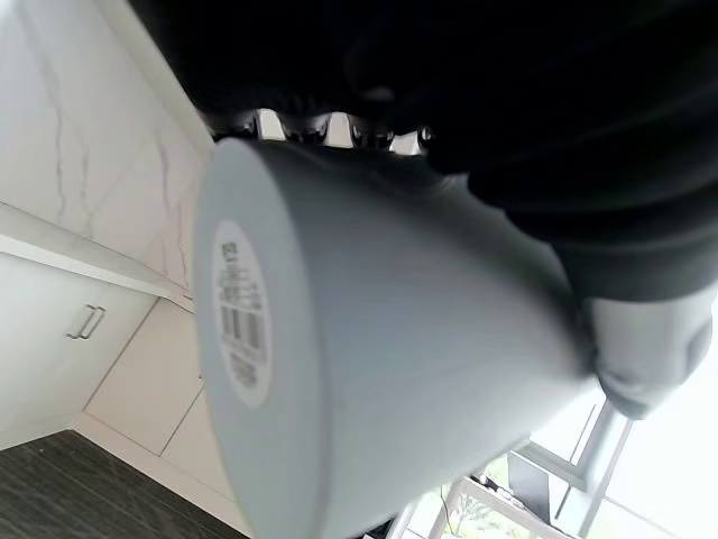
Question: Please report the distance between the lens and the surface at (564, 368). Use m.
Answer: 0.088

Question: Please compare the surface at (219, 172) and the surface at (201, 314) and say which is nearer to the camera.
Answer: surface at (219, 172)

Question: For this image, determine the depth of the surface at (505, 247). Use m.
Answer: 0.080

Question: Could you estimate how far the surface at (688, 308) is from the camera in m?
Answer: 0.065

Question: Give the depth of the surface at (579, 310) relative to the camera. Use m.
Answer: 0.083

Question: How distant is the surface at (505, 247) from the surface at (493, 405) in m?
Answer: 0.036

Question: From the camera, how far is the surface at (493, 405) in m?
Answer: 0.079

